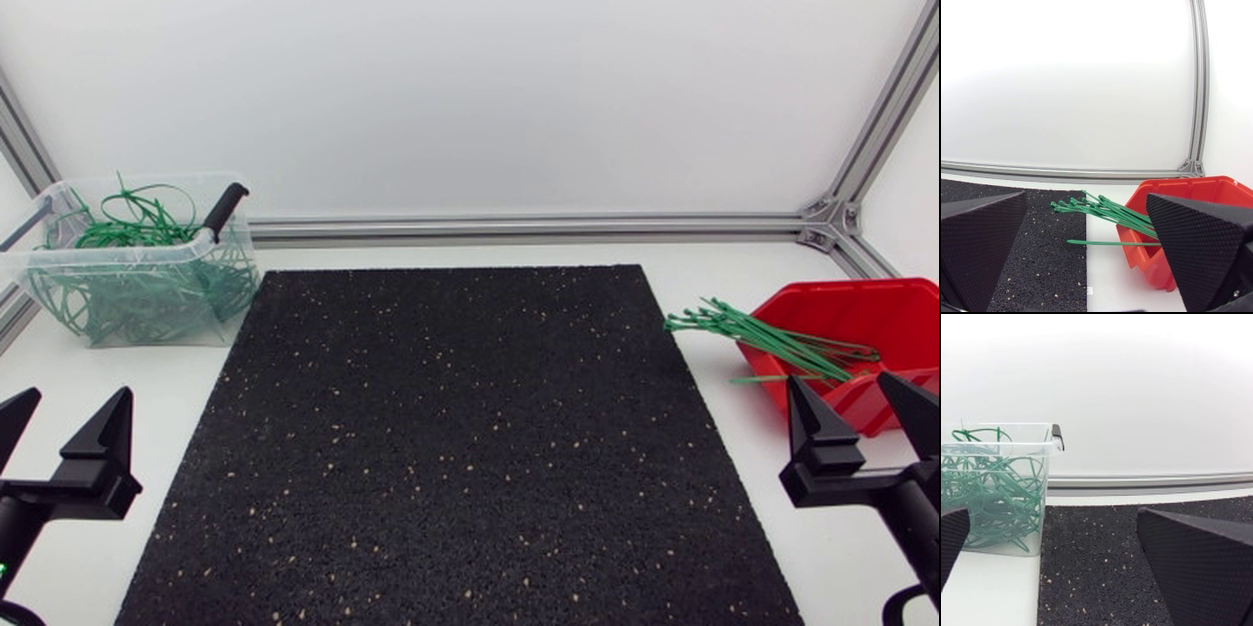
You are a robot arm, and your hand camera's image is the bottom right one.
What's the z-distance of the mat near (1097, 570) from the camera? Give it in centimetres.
Around 33.9 centimetres.
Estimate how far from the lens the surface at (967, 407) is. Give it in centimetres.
Around 55.6 centimetres.
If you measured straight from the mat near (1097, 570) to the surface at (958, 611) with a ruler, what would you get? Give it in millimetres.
Around 182 millimetres.
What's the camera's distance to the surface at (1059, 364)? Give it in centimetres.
Around 56.5 centimetres.
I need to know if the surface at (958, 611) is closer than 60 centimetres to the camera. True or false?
True.
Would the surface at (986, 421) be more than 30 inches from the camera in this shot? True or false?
False.
